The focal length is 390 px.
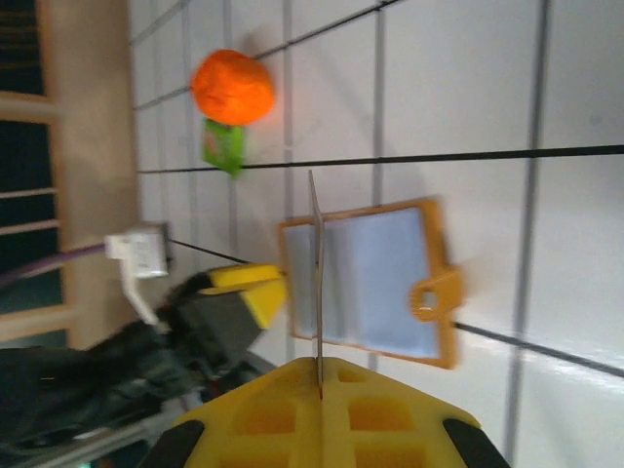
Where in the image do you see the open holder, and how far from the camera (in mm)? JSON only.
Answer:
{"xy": [380, 283], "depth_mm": 263}

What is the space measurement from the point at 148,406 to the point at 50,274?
0.454 meters

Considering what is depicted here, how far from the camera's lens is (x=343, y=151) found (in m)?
0.287

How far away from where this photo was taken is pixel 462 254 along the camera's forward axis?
0.735 feet

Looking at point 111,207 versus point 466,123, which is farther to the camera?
point 111,207

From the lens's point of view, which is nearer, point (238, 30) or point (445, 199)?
point (445, 199)

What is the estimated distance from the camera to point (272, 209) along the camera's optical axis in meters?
0.362

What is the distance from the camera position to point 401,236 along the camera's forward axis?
247 millimetres

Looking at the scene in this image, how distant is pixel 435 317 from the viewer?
0.662 feet

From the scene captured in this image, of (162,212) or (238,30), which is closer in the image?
(238,30)

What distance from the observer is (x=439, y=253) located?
23.0cm

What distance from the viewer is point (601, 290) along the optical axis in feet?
0.574

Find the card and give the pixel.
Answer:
(317,263)

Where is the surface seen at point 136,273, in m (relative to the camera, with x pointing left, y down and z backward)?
(0.134, 0.027, -0.293)

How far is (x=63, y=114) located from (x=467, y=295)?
68.9cm

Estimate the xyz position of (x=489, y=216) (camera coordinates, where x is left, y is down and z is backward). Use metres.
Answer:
(-0.098, -0.012, -0.210)

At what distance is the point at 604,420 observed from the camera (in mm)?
179

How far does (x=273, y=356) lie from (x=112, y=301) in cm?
46.8

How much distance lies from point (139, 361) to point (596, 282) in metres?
0.295
